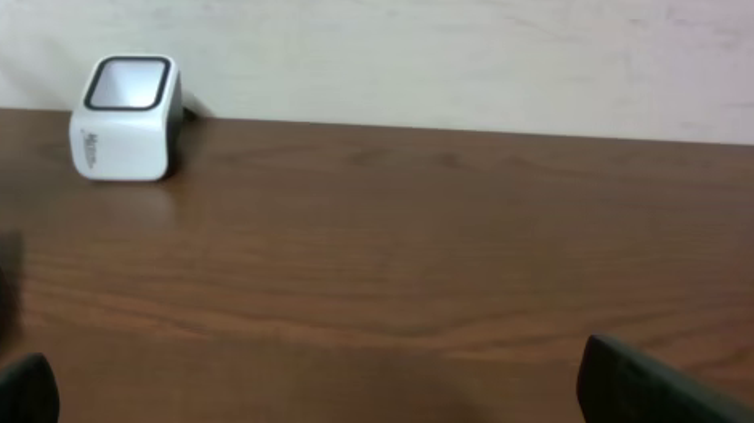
For the next grasp on the white desktop scanner, shift left or shift right?
Left.
How far in front of the end effector tip, along its axis, is the white desktop scanner, in centimeters?
37.9 cm.
